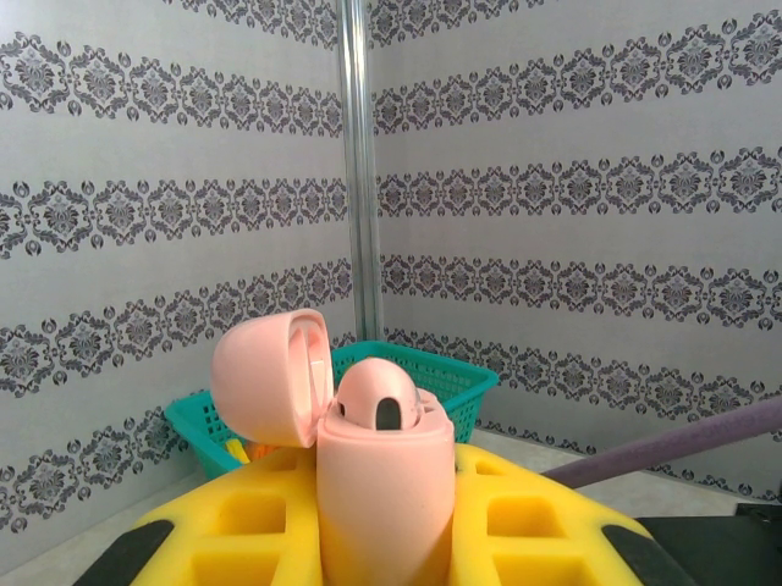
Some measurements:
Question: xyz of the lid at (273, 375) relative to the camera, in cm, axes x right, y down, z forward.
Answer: -1.5, 1.1, 6.6

